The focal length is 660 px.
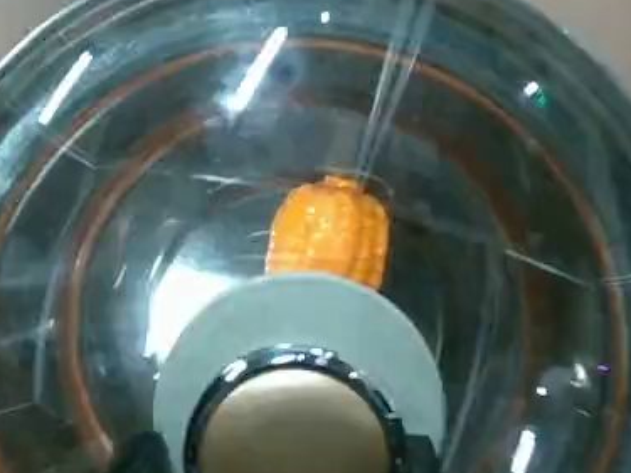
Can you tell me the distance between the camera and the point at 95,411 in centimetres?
20.3

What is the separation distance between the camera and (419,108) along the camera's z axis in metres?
0.194

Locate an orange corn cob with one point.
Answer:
(328, 231)

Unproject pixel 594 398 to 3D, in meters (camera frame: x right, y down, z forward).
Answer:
(0.083, 0.048, 0.192)

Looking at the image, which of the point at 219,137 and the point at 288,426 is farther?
the point at 219,137

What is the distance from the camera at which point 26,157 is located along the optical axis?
0.624ft

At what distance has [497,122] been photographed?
18.9 centimetres

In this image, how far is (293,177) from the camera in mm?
203

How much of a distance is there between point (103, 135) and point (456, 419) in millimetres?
139

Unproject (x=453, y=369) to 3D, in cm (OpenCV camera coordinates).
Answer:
(4.4, 4.2, 20.7)

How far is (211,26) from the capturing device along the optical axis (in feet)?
0.615

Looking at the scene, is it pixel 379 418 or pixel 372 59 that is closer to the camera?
pixel 379 418

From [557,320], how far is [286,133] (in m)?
0.100

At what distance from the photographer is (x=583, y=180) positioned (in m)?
0.187

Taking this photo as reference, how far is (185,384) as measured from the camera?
143 mm

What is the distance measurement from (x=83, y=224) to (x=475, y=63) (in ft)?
0.410
